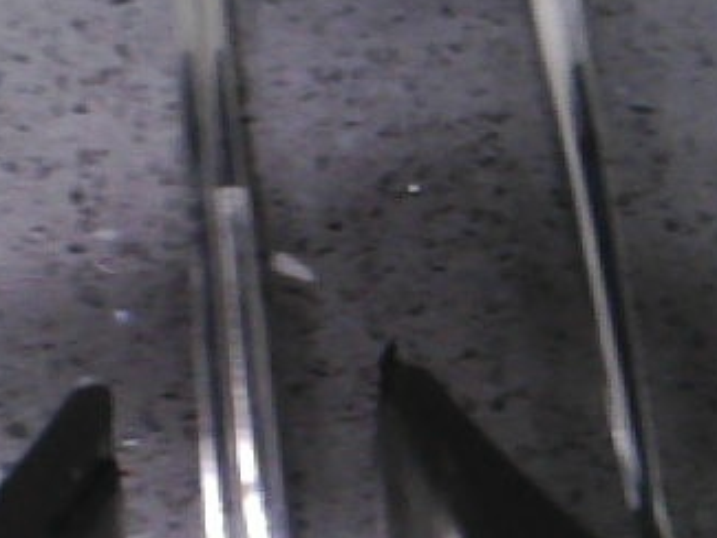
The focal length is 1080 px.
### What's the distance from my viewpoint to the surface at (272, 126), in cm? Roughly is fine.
The camera is 18 centimetres from the surface at (272, 126).

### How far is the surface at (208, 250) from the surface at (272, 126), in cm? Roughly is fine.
Just about 2 centimetres.

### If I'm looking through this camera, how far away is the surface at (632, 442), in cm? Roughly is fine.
The depth is 18 centimetres.

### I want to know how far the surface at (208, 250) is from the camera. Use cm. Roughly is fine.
Roughly 17 centimetres from the viewpoint.

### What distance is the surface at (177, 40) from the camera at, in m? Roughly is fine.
The camera is 0.17 metres from the surface at (177, 40).

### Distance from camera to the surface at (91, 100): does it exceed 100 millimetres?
yes

